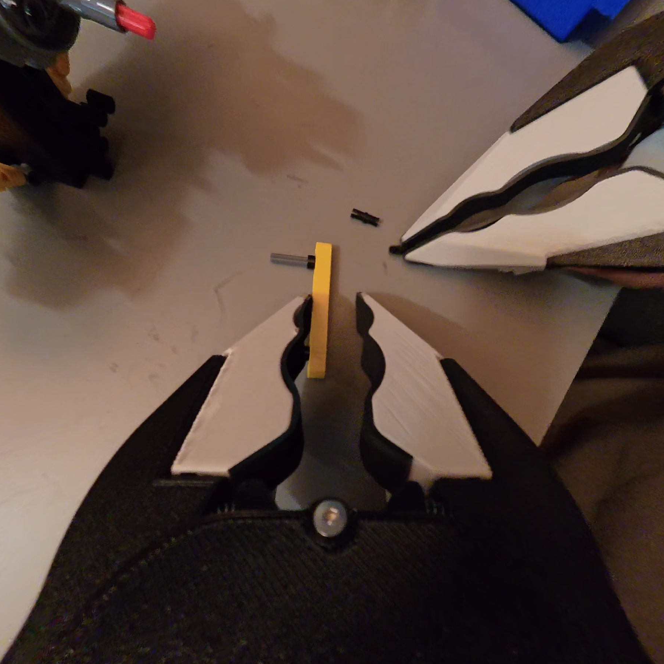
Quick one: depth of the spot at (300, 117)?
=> ~179 mm
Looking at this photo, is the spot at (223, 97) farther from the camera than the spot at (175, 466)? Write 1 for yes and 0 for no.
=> 1
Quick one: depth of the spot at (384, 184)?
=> ~178 mm
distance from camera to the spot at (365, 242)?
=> ~168 mm
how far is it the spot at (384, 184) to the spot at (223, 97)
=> ~106 mm
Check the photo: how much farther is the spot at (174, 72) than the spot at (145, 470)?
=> ~107 mm
